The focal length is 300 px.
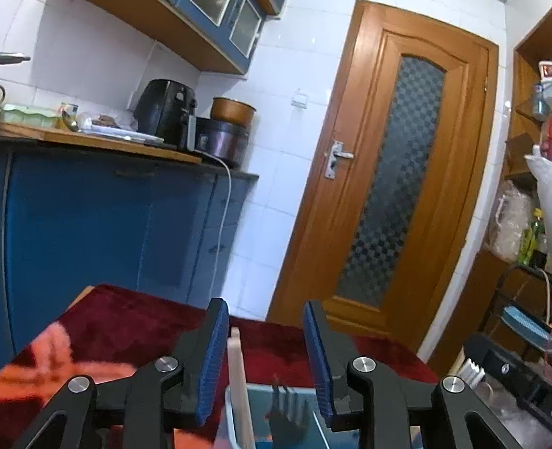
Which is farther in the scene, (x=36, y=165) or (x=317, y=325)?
(x=36, y=165)

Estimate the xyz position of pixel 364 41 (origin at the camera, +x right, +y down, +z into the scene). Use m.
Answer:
(0.447, -0.918, 1.249)

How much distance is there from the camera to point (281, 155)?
59.13 inches

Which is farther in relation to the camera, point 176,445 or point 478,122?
point 478,122

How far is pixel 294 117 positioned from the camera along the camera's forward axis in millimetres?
1462

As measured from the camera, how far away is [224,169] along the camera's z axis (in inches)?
46.09

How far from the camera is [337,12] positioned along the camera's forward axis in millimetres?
1329

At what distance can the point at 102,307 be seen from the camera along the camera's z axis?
1.097ft

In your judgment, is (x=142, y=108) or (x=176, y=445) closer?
(x=176, y=445)

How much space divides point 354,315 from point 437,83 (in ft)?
4.097

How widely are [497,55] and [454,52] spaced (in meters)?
0.299

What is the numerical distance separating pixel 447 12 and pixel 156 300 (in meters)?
1.908

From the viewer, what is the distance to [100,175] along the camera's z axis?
0.601 metres

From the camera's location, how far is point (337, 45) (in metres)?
1.355

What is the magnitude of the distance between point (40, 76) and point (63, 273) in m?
0.707

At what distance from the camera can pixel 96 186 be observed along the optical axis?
0.596 metres

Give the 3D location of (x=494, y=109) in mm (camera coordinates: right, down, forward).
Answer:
(1144, -601, 1165)
